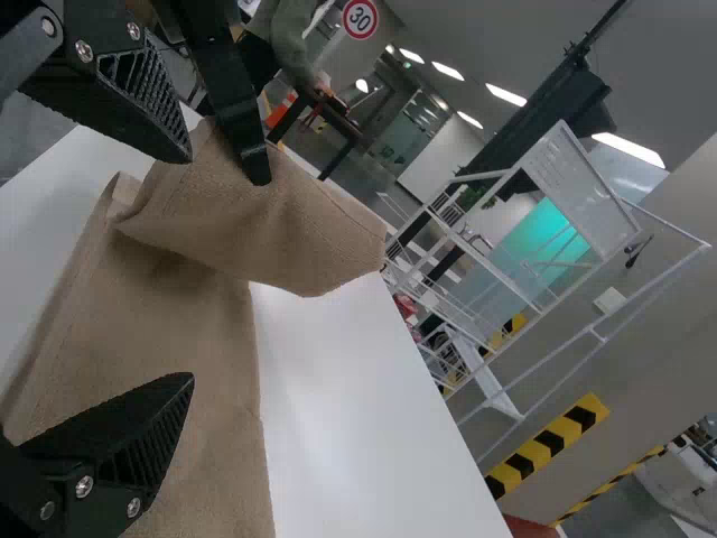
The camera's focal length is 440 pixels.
- Has the spot at <359, 65> got more than 12 m of space between it and the camera?
= No.
- Depth to the spot at <303, 439>, please. Report lengths in metres. Just the number.
= 0.39
- If I'm looking through this camera, how far away is the spot at <557, 378> in metres? Just the number.
= 2.17
- From where this photo was taken, how far away is the spot at <475, 453> in metres? Just the number.
= 2.32
- Judging from the image, how far is the spot at <475, 453> from the spot at <303, 439> in metres? Just the number.
= 2.20
- Which is nearest the camera out of the spot at <47, 489> and the spot at <570, 383>?
= spot at <47, 489>
